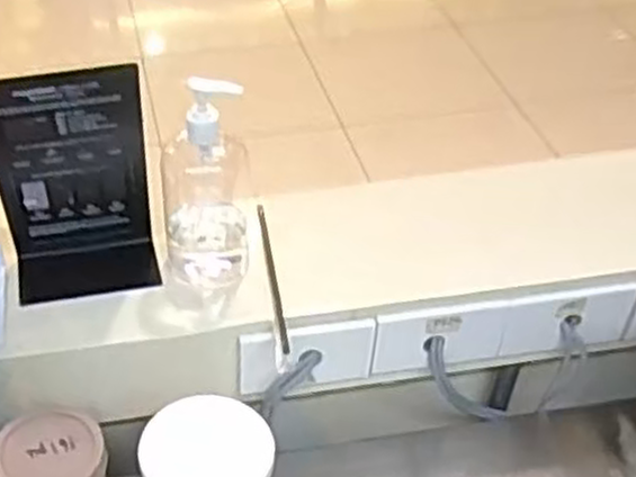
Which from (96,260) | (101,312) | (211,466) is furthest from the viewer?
(96,260)

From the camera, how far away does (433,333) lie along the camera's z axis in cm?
79.2

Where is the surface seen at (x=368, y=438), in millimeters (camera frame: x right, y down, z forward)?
(49, 198, 864)

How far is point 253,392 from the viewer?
2.542 ft

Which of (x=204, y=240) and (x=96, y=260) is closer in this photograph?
(x=204, y=240)

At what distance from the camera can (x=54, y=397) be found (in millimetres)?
771

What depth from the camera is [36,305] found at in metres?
0.74

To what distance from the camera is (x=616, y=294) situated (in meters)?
0.82

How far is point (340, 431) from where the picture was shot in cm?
85.9

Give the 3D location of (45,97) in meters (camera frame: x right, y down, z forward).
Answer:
(-0.205, -0.106, 0.656)

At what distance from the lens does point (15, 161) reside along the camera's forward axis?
0.69 metres

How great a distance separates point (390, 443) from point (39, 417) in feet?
1.18

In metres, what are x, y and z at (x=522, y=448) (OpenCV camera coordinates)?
(0.202, 0.210, 0.890)

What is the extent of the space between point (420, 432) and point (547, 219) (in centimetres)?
23.4

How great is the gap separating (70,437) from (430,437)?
37.3cm

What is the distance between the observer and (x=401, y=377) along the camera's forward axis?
82.2 cm

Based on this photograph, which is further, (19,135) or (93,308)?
(93,308)

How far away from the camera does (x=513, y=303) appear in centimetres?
79.7

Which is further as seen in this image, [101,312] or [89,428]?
[101,312]

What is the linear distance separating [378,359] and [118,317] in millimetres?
234

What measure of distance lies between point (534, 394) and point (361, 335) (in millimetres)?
226

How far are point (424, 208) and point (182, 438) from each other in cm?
36.2

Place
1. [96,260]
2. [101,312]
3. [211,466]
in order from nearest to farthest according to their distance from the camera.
1. [211,466]
2. [101,312]
3. [96,260]
